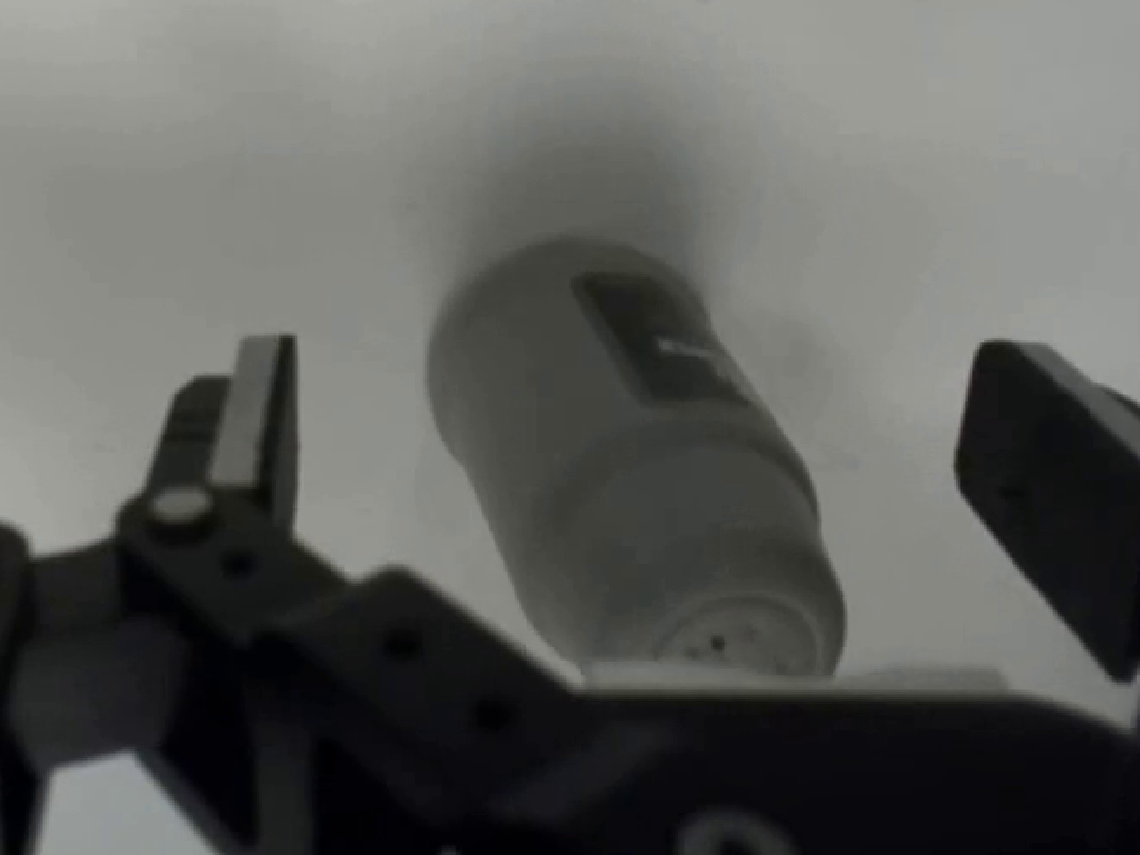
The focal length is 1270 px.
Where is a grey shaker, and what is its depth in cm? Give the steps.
Position in the image: (623, 488)
Endpoints: (496, 547), (770, 416)
Size in pixels = sqrt((770 - 496)**2 + (547 - 416)**2) = 304 px
Actual size ~ 3.5 cm
Distance from the camera = focal length * actual size / size in pixels = 1270 * 3.5 / 304 = 14.6 cm
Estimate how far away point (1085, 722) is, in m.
0.095
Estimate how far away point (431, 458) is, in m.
0.195
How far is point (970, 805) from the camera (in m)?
0.086
